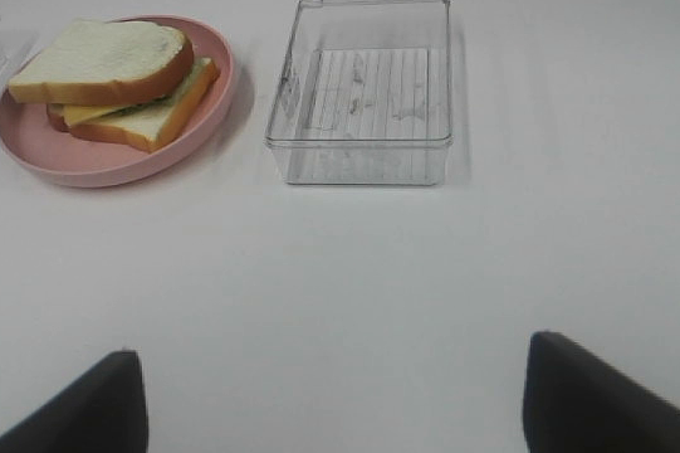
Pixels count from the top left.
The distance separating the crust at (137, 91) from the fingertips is 42.5 centimetres.
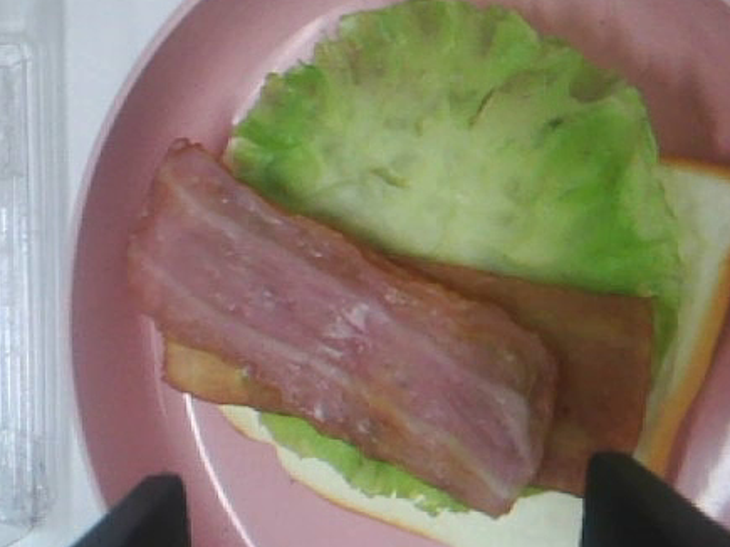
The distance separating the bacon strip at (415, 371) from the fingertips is 6.7 centimetres.
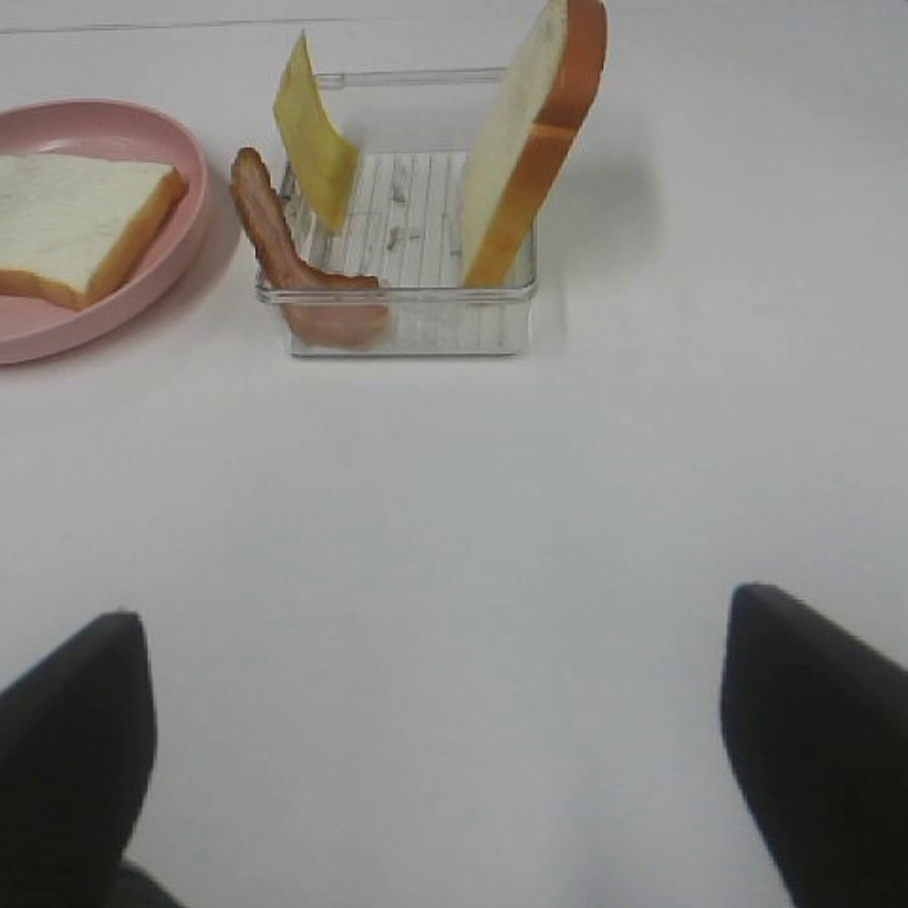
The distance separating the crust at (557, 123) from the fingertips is 34.1 centimetres.
